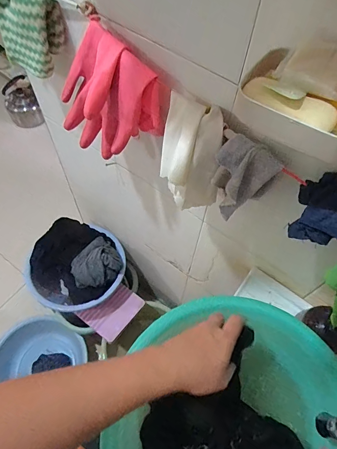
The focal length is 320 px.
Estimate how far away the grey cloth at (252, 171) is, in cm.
43.9
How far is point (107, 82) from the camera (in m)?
0.44
